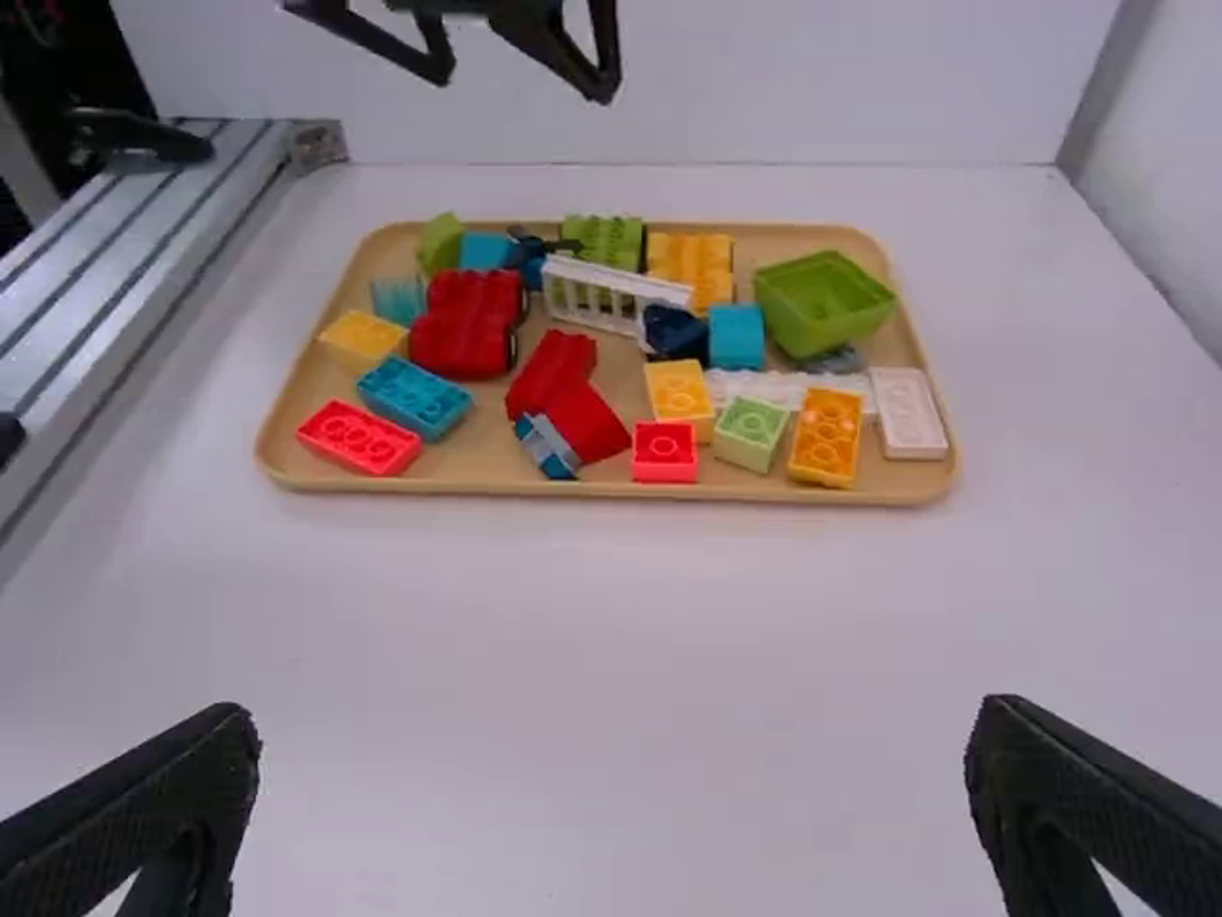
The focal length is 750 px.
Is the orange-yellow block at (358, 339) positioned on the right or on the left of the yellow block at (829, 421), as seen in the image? Left.
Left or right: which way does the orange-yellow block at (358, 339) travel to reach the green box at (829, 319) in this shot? Right.
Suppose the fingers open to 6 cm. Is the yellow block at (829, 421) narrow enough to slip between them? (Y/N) Y.
